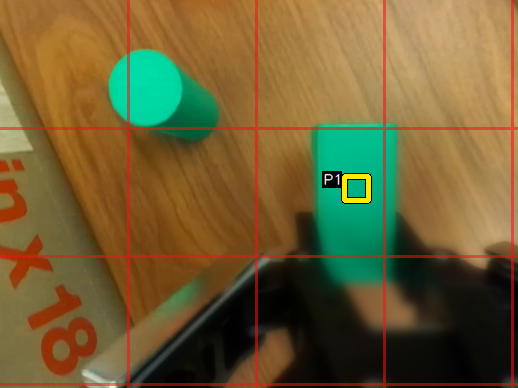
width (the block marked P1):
3cm
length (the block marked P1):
6cm
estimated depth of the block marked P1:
15cm
